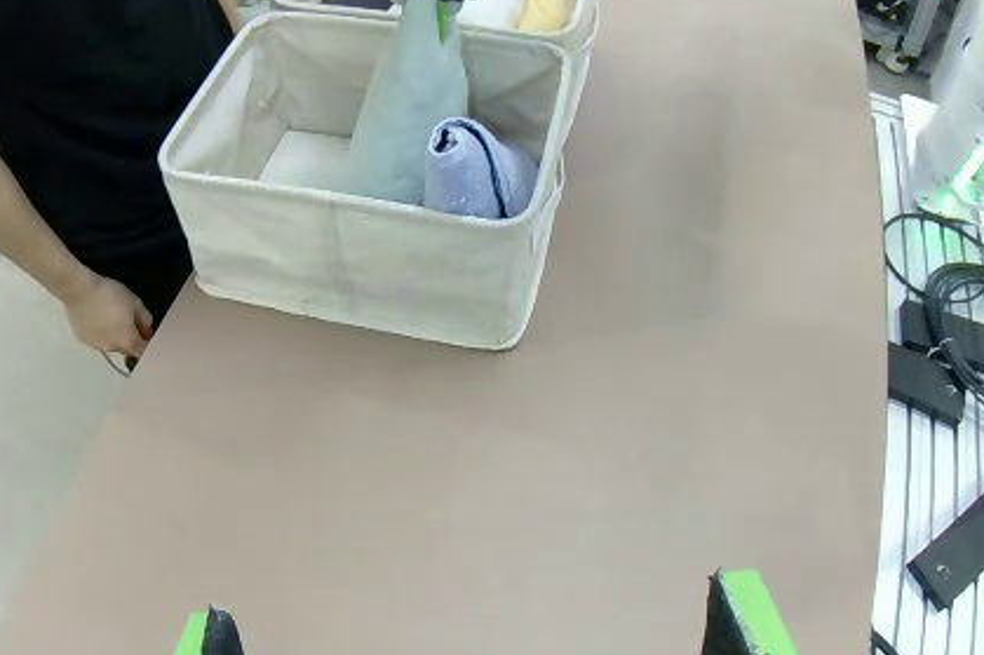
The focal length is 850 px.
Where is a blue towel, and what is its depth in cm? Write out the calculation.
Position in the image: (477, 177)
Endpoints: (475, 214), (487, 130)
Apparent size = sqrt((487 - 475)**2 + (214 - 130)**2) = 85 px
Actual size ~ 5.7 cm
Distance from the camera = focal length * actual size / apparent size = 850 * 5.7 / 85 = 57.0 cm
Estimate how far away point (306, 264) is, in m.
0.64
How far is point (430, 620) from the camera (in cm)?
55.0
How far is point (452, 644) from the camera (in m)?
0.54
